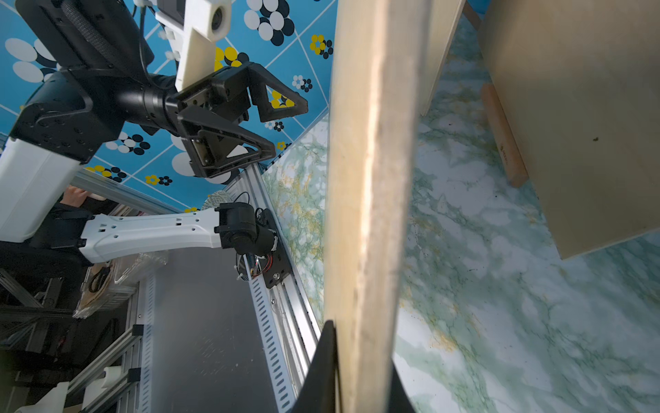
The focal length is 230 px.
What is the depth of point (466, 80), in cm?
51.0
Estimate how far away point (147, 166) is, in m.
0.603
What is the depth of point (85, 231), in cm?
36.9
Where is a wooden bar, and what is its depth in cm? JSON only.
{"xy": [503, 136], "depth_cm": 38.6}
